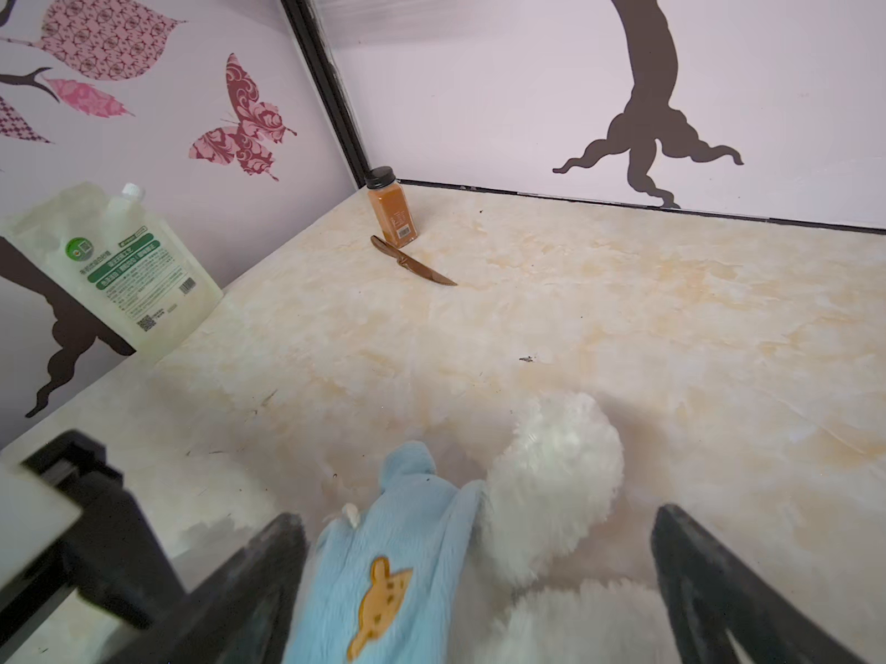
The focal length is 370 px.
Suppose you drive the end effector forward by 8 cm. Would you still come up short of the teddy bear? no
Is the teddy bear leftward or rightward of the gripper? left
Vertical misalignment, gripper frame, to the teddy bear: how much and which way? 10.4 cm down
